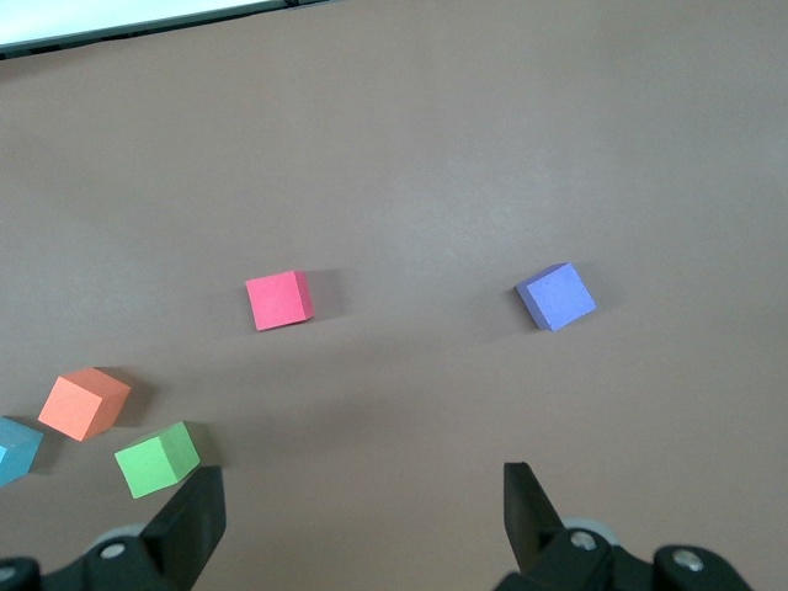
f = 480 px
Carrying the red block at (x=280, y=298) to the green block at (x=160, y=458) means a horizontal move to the left in the frame.
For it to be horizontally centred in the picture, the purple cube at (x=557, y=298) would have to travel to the left.
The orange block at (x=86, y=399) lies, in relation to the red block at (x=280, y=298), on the left side of it in the image.
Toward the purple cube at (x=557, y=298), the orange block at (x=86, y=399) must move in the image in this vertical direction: up.
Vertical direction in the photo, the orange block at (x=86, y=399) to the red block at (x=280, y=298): up.
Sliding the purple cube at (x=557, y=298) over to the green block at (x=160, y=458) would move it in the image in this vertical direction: down.
